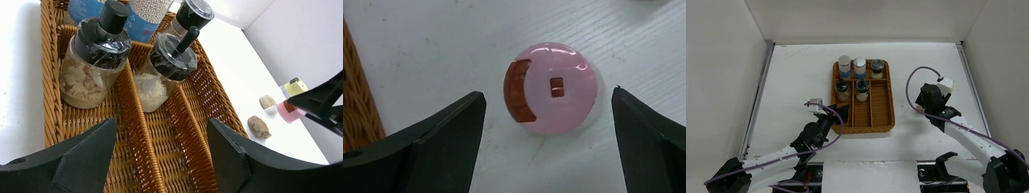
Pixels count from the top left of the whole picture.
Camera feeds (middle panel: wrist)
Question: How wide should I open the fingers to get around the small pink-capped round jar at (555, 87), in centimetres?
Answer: about 4.9 centimetres

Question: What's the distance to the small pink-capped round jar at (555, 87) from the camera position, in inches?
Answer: about 5.9 inches

